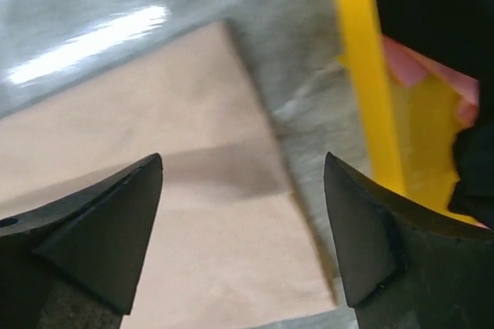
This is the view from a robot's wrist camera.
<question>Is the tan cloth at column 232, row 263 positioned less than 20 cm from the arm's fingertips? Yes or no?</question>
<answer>yes</answer>
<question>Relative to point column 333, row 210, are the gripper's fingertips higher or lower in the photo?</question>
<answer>higher</answer>
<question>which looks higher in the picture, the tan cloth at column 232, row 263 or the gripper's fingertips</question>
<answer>the gripper's fingertips</answer>
